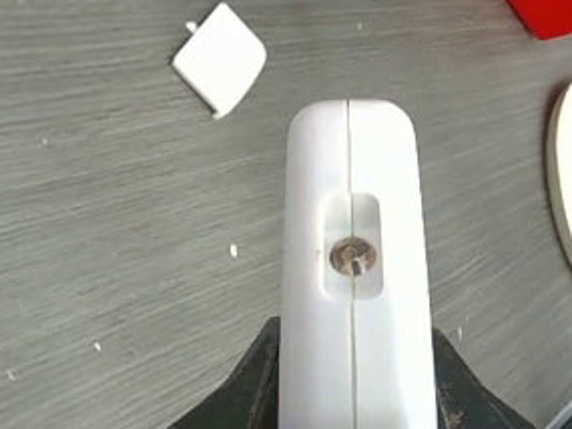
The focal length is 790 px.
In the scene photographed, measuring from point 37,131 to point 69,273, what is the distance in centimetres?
5.3

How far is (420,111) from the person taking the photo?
19.16 inches

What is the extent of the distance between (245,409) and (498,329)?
43.5 centimetres

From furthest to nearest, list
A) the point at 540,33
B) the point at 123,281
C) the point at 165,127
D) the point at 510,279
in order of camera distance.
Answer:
1. the point at 540,33
2. the point at 510,279
3. the point at 165,127
4. the point at 123,281

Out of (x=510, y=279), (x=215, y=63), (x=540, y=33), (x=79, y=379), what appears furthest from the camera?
(x=540, y=33)

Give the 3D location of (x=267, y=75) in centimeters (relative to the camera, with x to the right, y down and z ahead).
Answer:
(-0.8, -6.8, 39.3)

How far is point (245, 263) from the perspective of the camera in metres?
0.36

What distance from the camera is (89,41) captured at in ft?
1.06

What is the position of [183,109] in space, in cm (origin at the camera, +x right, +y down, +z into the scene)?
(-4.3, -4.5, 35.1)

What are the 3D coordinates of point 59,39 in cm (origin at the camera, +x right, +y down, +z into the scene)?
(-8.5, -6.7, 31.3)

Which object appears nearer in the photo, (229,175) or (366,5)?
(229,175)

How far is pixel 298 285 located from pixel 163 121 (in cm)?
26.1

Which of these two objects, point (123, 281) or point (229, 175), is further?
point (229, 175)

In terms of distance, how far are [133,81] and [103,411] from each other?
0.13 meters

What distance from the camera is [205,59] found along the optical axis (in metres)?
0.36

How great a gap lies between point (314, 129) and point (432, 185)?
1.291ft

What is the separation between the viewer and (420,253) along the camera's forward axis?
0.301ft

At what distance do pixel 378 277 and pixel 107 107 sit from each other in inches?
9.93

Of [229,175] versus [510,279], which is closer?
[229,175]

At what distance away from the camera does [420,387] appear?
0.276 feet

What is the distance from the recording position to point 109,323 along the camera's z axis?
0.30 metres

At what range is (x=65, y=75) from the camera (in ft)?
1.02

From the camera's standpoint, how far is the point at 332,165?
3.76 inches
